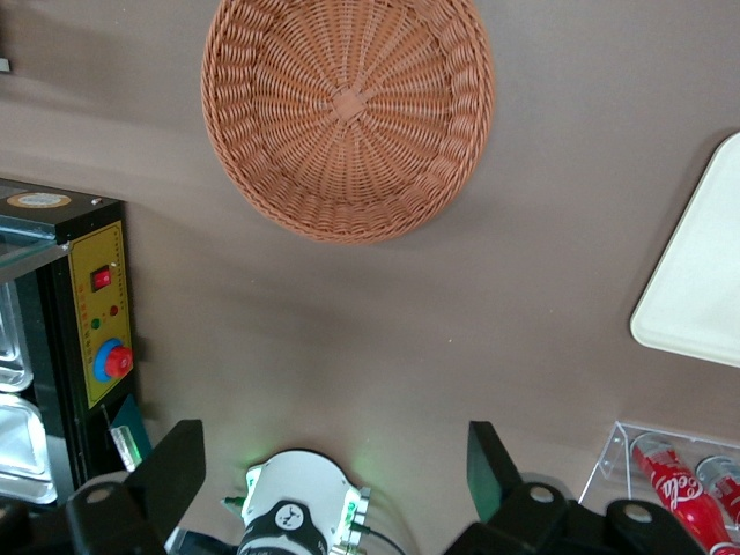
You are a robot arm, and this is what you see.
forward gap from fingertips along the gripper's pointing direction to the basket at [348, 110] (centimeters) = 36.2
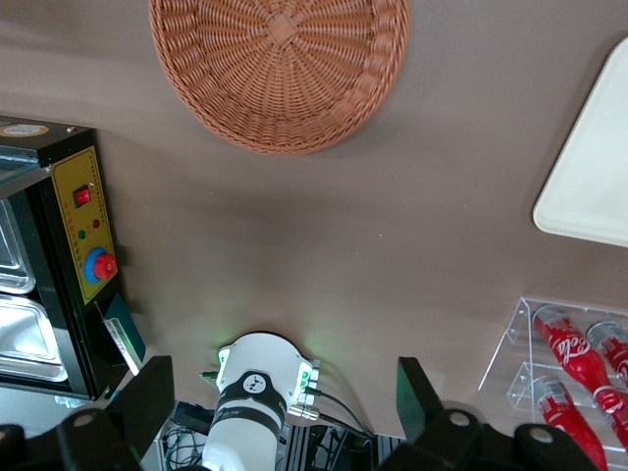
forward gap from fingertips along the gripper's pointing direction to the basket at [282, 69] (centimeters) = 36.4
